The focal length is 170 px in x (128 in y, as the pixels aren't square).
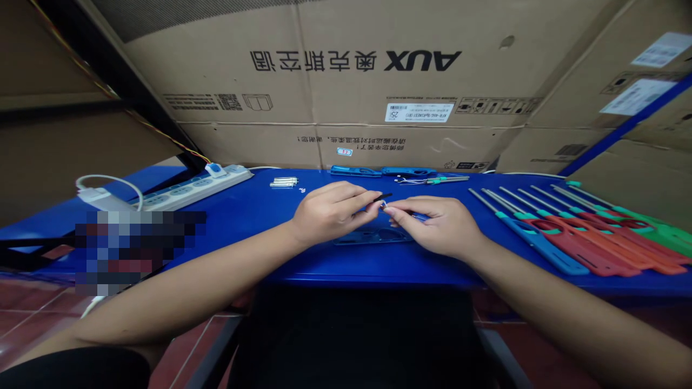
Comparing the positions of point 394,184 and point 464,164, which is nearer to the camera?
point 394,184

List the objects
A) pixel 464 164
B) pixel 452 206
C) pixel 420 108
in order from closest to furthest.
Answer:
1. pixel 452 206
2. pixel 420 108
3. pixel 464 164

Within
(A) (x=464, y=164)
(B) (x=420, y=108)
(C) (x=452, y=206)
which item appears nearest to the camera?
(C) (x=452, y=206)

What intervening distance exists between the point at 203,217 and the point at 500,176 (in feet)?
2.596

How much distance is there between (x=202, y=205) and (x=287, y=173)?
22.7 cm

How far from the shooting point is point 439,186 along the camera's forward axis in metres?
0.458

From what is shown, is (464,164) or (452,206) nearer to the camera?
(452,206)

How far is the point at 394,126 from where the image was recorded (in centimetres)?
42.1

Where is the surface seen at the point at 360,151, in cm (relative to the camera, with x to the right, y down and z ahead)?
(2.5, -15.9, 48.6)

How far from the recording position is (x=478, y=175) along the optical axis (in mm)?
528

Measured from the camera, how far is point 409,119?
1.329ft

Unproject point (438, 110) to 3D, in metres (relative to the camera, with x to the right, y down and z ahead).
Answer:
(0.193, -0.248, 0.386)

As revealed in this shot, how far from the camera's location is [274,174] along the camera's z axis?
51.0 cm

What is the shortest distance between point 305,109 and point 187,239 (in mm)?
437

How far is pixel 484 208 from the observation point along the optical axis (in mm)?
387

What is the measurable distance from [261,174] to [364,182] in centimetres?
30.2

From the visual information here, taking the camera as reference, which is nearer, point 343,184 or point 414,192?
point 343,184

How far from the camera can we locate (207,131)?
456 millimetres

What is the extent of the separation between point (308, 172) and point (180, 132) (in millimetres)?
356

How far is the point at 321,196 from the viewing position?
0.191 m

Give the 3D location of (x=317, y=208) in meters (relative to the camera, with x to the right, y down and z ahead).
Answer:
(-0.037, 0.020, 0.186)

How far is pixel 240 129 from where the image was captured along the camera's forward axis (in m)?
0.447

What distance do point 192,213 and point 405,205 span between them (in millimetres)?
410
